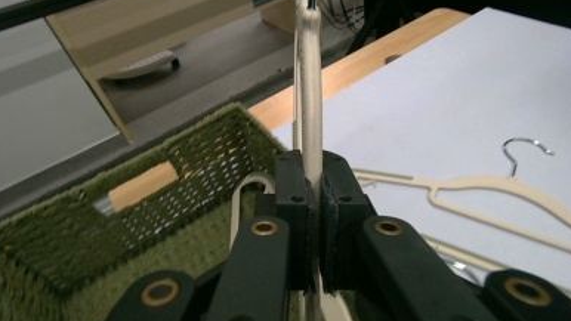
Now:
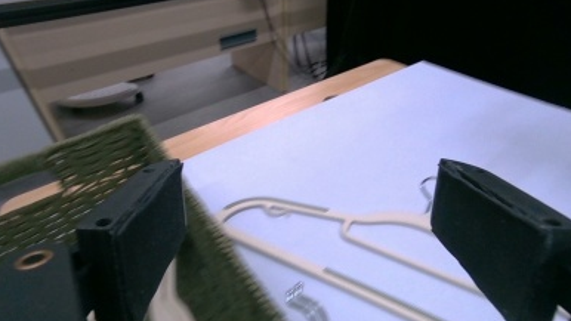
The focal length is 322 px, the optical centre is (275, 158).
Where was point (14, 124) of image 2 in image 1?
[72, 103]
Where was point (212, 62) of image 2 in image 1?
[241, 21]
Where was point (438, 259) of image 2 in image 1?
[530, 221]
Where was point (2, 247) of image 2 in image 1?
[136, 228]
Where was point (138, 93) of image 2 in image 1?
[174, 60]
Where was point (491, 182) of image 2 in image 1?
on the gripper
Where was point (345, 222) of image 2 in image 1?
[432, 189]
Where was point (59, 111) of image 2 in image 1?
[105, 85]
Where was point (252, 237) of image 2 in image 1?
hidden
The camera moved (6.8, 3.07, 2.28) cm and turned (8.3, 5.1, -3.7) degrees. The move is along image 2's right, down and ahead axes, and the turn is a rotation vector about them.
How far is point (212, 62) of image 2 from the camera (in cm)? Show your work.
In image 1: (241, 21)
Lens distortion: small
Corrected for the turn = (241, 21) rotated by (-8.3, -5.1, 3.7) degrees = (221, 69)
Shift in x = 221 - 212 = 9 px, too small to triangulate
Depth by eye ≈ 231.5 cm
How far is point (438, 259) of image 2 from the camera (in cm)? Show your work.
In image 1: (530, 221)
Lens distortion: small
Corrected for the turn = (530, 221) rotated by (-8.3, -5.1, 3.7) degrees = (490, 281)
Shift in x = 490 - 438 = 52 px
Pixels from centre = 490 - 275 = 215 px
Depth = (focal length * move right - pixels from centre * move ahead) / shift = (322 * 6.8 - 215 * 2.28) / 52 = (2189.6 - 490.2) / 52 = 1699.4 / 52 = 32.7 cm
